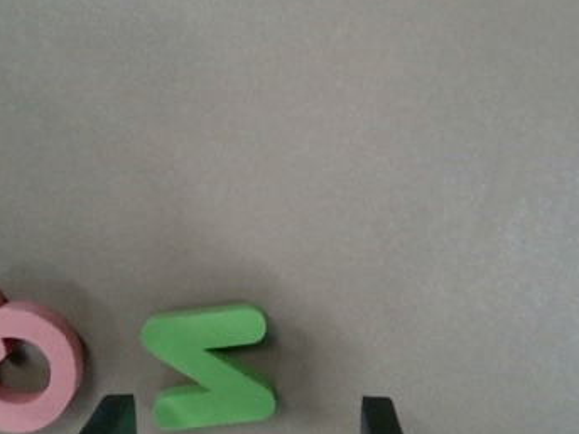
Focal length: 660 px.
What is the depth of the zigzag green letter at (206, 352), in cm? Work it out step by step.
Physical span ~ 3.1 cm
Endpoints: (202, 309), (215, 427)
Span in the image = sqrt((215 - 202)**2 + (427 - 309)**2) = 119 px
Depth = focal length * physical span / span in the image = 660 * 3.1 / 119 = 17.2 cm
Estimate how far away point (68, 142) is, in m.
0.169
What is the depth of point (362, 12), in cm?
16.7
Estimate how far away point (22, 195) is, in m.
0.170
